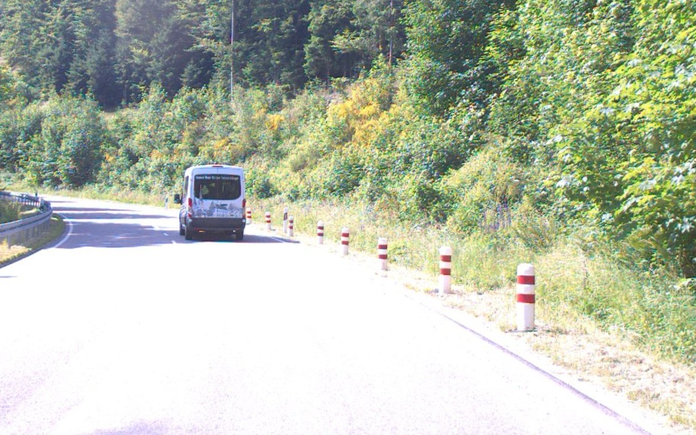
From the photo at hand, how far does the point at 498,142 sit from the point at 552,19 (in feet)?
14.7

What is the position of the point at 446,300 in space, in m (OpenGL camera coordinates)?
(1.47, -1.19, -14.82)

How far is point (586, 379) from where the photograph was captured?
8625 mm

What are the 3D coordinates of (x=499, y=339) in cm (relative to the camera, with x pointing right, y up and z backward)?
(167, -128, -1094)

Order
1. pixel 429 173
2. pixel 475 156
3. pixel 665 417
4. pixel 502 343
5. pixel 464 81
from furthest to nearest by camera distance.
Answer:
pixel 464 81, pixel 429 173, pixel 475 156, pixel 502 343, pixel 665 417

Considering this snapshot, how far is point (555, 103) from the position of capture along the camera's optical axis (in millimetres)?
26158

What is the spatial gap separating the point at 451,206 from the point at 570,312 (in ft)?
51.4

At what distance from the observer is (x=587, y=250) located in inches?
562

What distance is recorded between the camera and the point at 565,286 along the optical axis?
1509 centimetres

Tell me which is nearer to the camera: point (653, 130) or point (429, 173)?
point (653, 130)

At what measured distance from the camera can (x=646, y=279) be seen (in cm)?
1318

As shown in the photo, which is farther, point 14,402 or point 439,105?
point 439,105

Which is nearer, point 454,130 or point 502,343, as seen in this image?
point 502,343

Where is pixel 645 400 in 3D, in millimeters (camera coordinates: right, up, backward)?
(2290, -1341, -7672)

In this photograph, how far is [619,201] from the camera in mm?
13230

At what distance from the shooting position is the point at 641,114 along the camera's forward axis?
10382mm

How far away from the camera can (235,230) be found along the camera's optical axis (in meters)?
32.5

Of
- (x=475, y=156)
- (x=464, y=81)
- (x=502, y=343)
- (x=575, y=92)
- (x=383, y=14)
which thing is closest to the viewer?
(x=502, y=343)

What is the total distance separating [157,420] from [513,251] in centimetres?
1423

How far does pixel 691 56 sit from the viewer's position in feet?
37.5

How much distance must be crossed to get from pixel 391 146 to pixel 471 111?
938cm

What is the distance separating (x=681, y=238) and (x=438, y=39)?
29007 mm

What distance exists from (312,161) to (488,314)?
2196 inches
